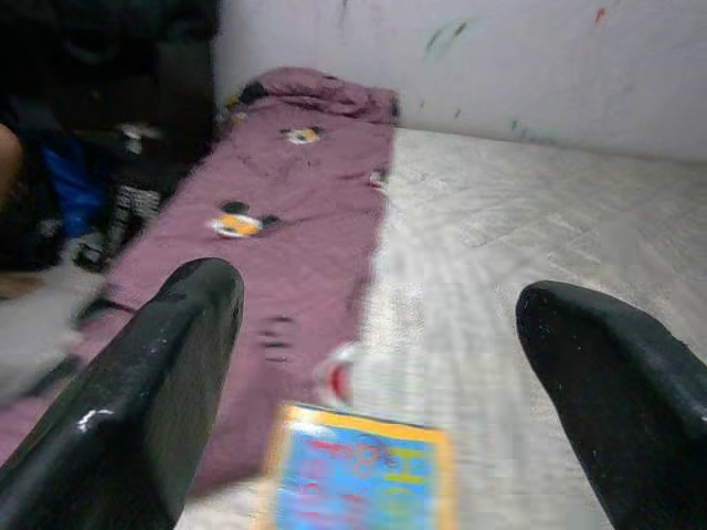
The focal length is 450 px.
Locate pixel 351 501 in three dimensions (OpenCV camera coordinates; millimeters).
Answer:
(-5, 226, 427)

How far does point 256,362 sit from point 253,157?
660 mm

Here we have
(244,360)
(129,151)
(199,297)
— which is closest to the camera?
(199,297)

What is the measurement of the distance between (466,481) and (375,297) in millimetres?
307

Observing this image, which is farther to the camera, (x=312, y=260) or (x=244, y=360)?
(x=312, y=260)

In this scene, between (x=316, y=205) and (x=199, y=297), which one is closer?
(x=199, y=297)

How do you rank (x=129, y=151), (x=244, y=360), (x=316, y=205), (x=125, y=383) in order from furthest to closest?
(x=129, y=151) > (x=316, y=205) > (x=244, y=360) > (x=125, y=383)

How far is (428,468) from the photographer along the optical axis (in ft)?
1.53

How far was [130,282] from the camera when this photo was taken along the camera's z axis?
656 mm

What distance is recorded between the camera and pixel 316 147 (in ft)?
3.73

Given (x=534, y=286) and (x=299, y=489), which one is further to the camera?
(x=299, y=489)

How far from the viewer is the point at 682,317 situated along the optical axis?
746mm

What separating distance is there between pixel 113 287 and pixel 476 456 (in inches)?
20.99

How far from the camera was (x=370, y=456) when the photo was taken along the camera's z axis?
46.6cm

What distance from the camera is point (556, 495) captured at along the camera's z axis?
0.47 meters

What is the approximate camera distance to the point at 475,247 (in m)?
0.87

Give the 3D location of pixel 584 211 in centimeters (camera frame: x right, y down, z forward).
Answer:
(53.7, -12.5, 105.9)

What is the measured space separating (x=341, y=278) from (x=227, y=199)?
0.35 meters

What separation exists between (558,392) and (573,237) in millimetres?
949

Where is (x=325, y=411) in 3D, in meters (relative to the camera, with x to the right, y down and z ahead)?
(-0.036, 0.163, 0.500)

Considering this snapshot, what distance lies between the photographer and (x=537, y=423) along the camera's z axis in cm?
53.8

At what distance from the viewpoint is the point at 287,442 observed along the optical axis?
0.46 meters

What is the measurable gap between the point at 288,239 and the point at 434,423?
16.23 inches
